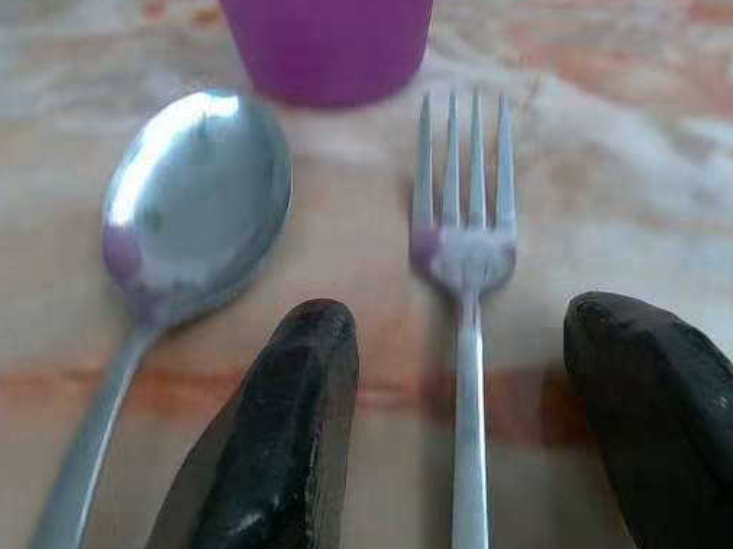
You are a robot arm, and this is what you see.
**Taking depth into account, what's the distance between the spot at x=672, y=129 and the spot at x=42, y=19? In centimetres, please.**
about 21.2 centimetres

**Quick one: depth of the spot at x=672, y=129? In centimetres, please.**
about 14.8 centimetres

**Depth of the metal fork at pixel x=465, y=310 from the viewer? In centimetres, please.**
about 11.0 centimetres

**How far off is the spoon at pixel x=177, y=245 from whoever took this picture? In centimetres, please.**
about 11.4 centimetres

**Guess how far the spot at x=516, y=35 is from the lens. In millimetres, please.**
about 186 millimetres

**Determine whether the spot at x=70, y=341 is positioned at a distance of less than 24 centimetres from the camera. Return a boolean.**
true

